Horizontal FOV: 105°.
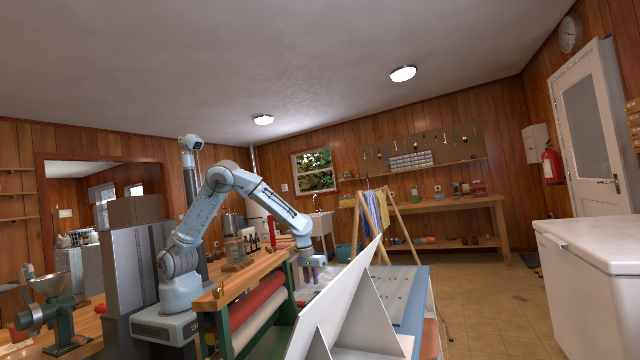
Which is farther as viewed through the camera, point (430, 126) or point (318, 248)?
point (318, 248)

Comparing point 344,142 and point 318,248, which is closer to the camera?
point 344,142

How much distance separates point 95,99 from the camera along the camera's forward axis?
7.896 feet

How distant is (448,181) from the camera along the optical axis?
3.891m

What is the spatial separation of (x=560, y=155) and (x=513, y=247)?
1.501 m

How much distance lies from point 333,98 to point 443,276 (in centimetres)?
267.0

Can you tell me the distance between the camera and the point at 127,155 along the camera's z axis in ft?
11.170

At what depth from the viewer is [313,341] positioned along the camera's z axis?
0.365m

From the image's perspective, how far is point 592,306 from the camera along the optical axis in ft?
3.682

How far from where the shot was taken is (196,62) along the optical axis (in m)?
2.052

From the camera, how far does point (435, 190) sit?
3.967 metres

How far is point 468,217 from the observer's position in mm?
3786

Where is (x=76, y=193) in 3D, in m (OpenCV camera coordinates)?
(-5.825, 0.323, 5.963)

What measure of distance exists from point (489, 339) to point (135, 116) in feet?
13.445

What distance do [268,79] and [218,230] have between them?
121.72 inches

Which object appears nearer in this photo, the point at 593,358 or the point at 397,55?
the point at 593,358

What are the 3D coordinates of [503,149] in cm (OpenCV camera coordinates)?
(263.1, -43.7, 357.4)

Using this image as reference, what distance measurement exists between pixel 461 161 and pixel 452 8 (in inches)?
91.09

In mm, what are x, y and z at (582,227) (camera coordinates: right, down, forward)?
(1490, 270, 1415)

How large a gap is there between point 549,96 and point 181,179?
16.554 ft

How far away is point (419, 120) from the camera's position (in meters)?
4.052

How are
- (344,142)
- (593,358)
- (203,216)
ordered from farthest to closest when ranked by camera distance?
(344,142), (593,358), (203,216)

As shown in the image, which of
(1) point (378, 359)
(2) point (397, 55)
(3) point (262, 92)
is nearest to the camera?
(1) point (378, 359)
